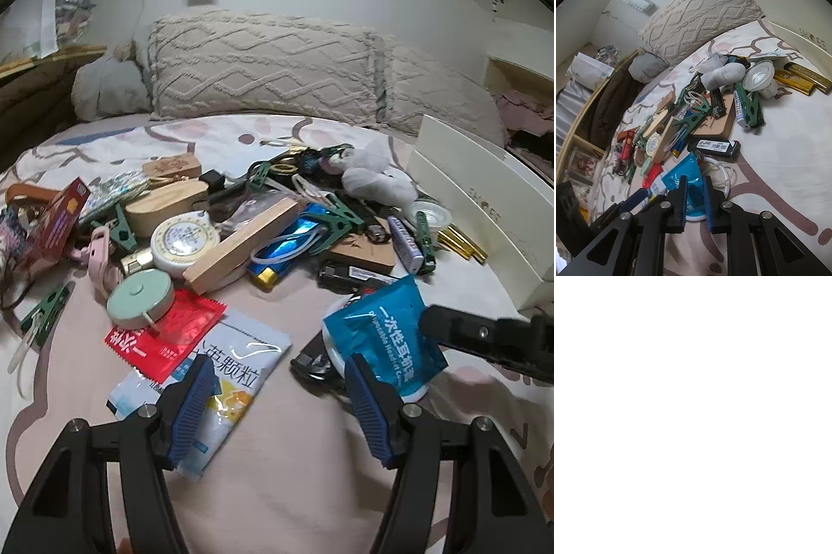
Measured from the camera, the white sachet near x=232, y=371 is 130 mm away.
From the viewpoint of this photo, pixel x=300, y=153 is 286 mm away.
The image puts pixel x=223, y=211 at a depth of 192 mm.
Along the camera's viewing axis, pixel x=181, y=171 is 281 mm out.
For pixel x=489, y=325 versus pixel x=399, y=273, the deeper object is pixel x=399, y=273.
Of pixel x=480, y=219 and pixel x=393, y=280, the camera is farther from pixel x=480, y=219.
